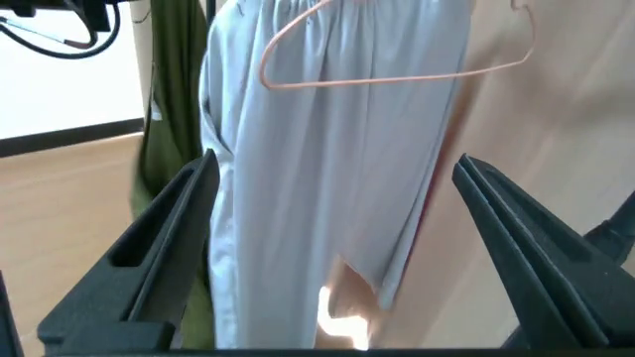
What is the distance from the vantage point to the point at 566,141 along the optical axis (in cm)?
48.9

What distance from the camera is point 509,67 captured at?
508 mm

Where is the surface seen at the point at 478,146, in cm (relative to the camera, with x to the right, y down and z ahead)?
(29.6, -5.8, 58.3)

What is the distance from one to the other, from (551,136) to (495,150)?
8.4 centimetres

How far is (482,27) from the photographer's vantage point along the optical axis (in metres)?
0.512

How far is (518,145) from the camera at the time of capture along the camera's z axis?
537 millimetres

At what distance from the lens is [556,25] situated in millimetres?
448

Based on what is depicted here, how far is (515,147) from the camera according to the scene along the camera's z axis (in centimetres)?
54.2

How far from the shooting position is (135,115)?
1.678 meters

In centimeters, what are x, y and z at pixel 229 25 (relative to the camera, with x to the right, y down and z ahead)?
(-9.3, -16.8, 35.2)

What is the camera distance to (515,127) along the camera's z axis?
53.1 centimetres

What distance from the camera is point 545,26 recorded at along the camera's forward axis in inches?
17.98

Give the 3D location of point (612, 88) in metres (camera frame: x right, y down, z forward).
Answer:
(0.403, -0.121, 0.433)
